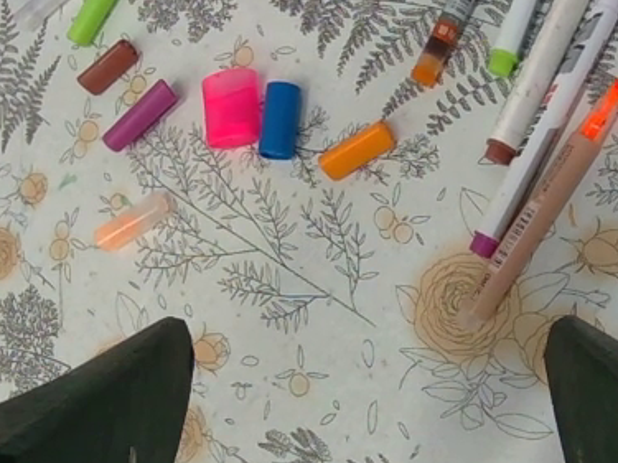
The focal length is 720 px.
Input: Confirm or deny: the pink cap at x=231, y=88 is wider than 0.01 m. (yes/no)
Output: Yes
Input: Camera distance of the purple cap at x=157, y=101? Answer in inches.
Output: It's roughly 13.0 in from the lens.
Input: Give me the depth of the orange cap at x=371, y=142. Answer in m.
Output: 0.286 m from the camera.
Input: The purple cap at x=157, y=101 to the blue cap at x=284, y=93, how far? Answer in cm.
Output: About 6.9 cm, straight-line.
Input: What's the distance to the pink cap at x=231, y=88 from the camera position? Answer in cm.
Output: 30.8 cm.
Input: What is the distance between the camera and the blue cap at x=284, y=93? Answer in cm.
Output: It's 30.0 cm away.
